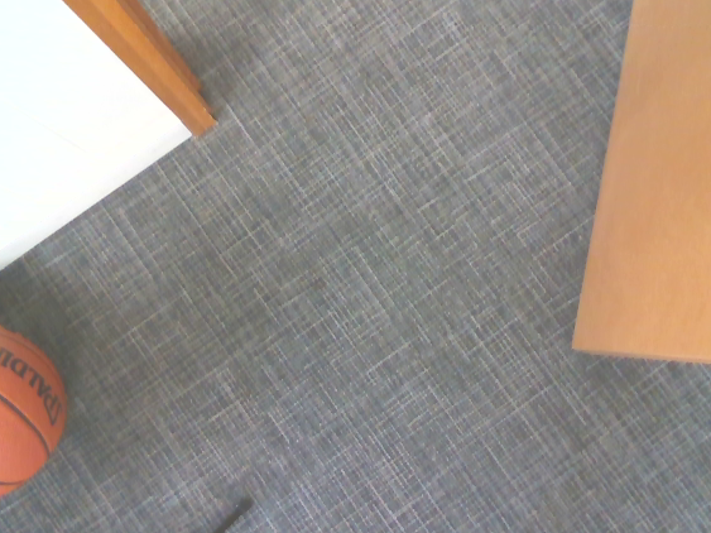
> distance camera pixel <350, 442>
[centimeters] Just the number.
107.2
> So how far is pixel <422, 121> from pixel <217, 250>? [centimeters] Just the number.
35.1
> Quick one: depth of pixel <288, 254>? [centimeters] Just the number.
110.2
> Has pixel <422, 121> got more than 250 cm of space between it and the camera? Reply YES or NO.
NO
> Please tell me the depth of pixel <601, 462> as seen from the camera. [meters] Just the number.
1.058
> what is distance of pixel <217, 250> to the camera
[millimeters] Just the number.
1107
